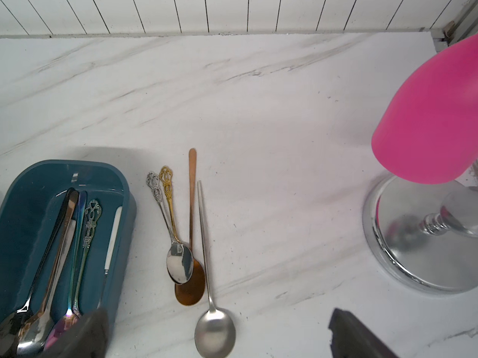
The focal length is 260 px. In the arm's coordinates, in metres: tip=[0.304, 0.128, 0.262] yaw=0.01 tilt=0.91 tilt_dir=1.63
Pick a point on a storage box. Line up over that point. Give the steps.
Storage box: pixel (21, 235)
Where the gripper would land: (231, 314)
Gap right in the image ~ -0.283 m
Gap up in the image ~ 0.088 m
Image right, in the arm's axes = (cos(yaw), sin(yaw)) = (cos(0.01), sin(0.01)) = (1.000, 0.010)
Image up, in the arm's axes = (-sin(yaw), cos(yaw)) = (-0.010, 1.000)
Move = gap right * image right + gap up * image up = -0.283 * (1.000, 0.010) + 0.088 * (-0.010, 1.000) = (-0.284, 0.085) m
Goal = tip + move = (0.304, 0.128) + (-0.284, 0.085) = (0.020, 0.213) m
Distance to move = sqrt((-0.284)**2 + 0.085**2) = 0.296 m
Already lined up (within 0.02 m)? 0.296 >= 0.02, so no
